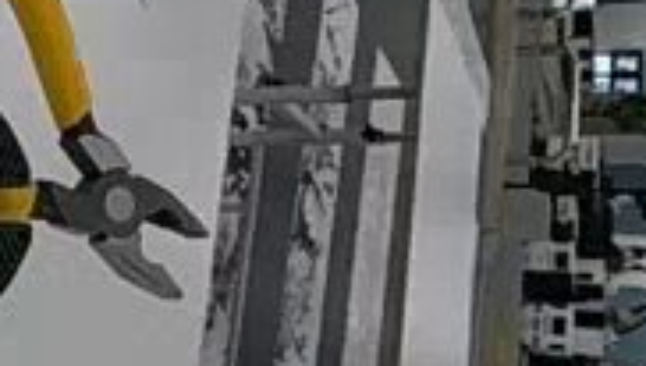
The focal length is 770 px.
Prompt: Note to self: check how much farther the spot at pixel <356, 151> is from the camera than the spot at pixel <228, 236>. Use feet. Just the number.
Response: 3.9

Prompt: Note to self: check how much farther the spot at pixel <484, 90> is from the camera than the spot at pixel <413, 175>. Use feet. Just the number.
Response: 17.5

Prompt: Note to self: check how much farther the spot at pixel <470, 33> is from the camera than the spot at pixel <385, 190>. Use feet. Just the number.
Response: 7.4

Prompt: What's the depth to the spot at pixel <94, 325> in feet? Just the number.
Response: 1.5

